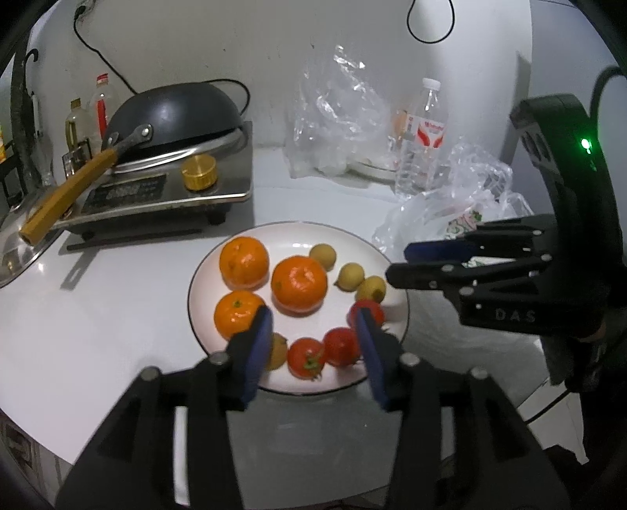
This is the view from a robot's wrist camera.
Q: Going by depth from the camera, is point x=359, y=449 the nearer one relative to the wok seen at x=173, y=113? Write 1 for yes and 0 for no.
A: 1
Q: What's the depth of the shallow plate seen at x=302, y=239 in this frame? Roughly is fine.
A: Maybe 10 inches.
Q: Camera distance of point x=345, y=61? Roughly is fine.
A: Approximately 11 inches.
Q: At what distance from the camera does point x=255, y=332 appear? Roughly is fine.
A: 4 inches from the camera.
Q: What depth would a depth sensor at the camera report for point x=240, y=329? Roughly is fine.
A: It's roughly 6 inches from the lens.
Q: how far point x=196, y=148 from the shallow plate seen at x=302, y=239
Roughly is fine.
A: Approximately 8 inches.
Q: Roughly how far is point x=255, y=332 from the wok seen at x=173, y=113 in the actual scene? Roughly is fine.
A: Just about 14 inches.
